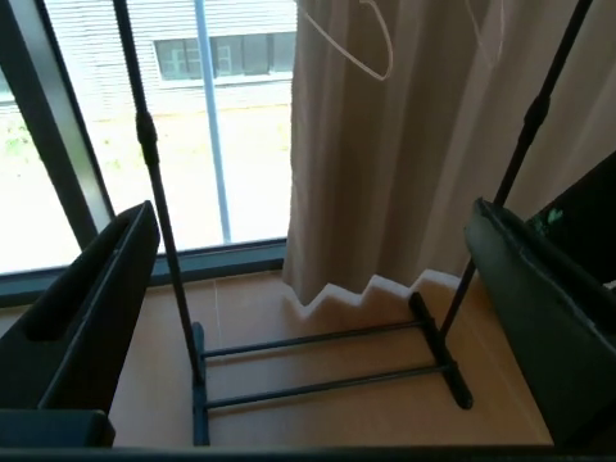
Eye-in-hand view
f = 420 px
[request] Work out which of the spot at (516, 397) and the spot at (445, 130) is closer to the camera.
Options: the spot at (516, 397) | the spot at (445, 130)
[reply] the spot at (445, 130)
[request] Please tell me the depth of the spot at (383, 94) as seen from the camera.
Options: 52.0 cm | 102.4 cm
[reply] 102.4 cm
[request] Is the gap between the camera and the spot at (75, 51) smaller than 200 cm?
Options: Yes | No
[reply] Yes
[request] Find the distance between the spot at (570, 98) and the camera.
Options: 116.6 cm | 206.3 cm | 37.3 cm | 66.0 cm
[reply] 116.6 cm
[request] How far does the spot at (16, 163) lie from the point of view of this shot?
Options: 53.9 cm | 529.7 cm | 247.2 cm | 115.4 cm
[reply] 115.4 cm
[request] For this image, determine the depth of the spot at (5, 225).
Options: 17.3 cm | 33.8 cm | 66.1 cm | 129.0 cm
[reply] 129.0 cm
[request] Please determine how far apart the spot at (570, 98) and the spot at (75, 51) are.
Options: 61.2 cm | 130.3 cm | 190.2 cm | 89.3 cm
[reply] 130.3 cm
